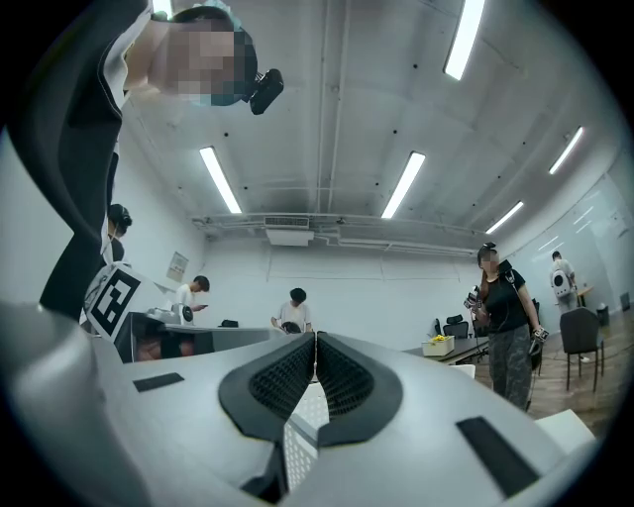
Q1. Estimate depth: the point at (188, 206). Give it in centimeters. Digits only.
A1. 245.4

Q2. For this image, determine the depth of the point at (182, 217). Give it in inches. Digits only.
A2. 98.4

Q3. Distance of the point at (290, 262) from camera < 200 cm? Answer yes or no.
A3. no

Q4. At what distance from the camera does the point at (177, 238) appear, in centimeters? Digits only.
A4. 240.1

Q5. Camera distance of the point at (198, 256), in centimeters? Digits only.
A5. 305.1

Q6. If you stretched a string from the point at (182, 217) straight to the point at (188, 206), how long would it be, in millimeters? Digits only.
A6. 288

